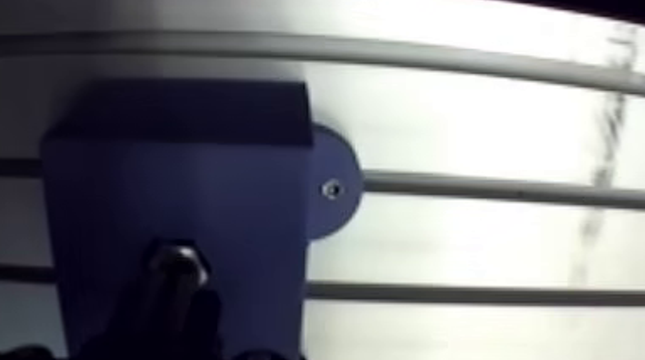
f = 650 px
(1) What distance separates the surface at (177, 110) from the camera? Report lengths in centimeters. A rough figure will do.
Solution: It's roughly 19 cm from the lens.
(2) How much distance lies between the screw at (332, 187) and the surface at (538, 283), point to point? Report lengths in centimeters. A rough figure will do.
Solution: The distance is about 10 cm.
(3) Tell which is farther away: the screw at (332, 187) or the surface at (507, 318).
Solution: I think the surface at (507, 318).
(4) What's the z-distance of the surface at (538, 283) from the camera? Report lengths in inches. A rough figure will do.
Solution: Estimated at 11 in.
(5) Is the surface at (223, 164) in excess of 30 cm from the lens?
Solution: no
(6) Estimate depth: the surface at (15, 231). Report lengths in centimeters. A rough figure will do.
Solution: Close to 25 cm.
